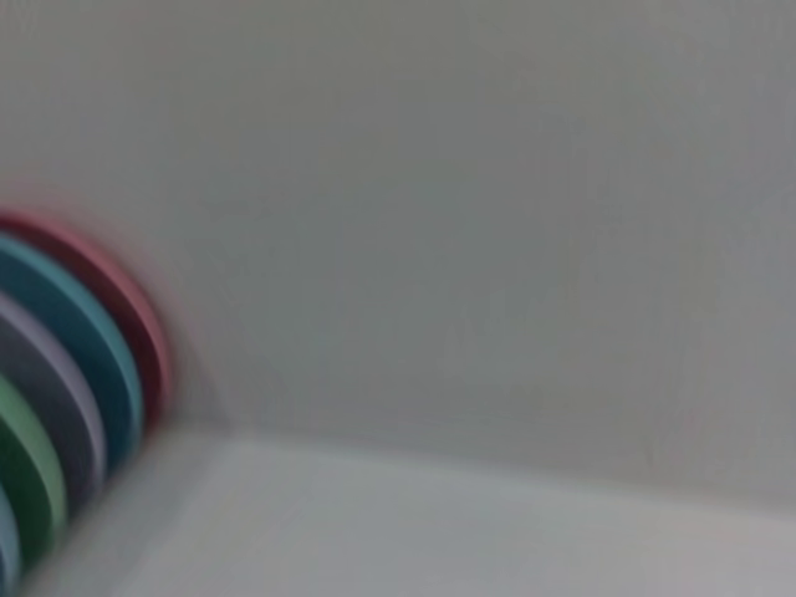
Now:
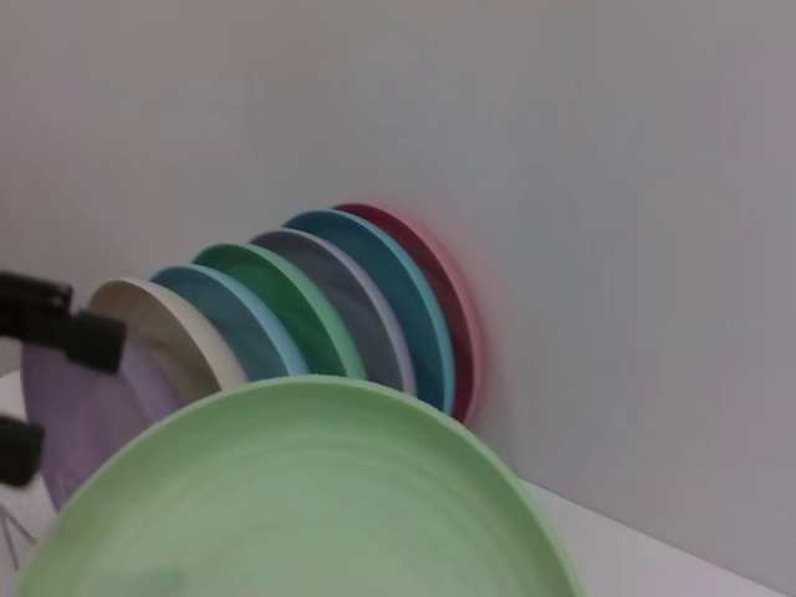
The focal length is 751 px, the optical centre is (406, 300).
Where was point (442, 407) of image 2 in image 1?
[142, 423]
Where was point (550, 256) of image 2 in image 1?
[214, 245]
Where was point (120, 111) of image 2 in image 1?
out of view
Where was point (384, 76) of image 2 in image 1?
out of view
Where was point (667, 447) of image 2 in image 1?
[367, 397]
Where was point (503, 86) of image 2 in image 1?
[111, 77]
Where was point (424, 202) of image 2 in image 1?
[64, 209]
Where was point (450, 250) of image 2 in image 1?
[109, 255]
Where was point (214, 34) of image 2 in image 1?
out of view
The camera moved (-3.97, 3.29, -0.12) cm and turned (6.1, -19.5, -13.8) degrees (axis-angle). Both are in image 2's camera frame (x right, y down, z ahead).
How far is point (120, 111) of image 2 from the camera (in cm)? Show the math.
Match in image 1: out of view, so can't triangulate
Estimated depth ~ 66.5 cm
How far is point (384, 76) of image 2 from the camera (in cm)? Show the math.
Match in image 1: out of view, so can't triangulate
Estimated depth ~ 46.9 cm
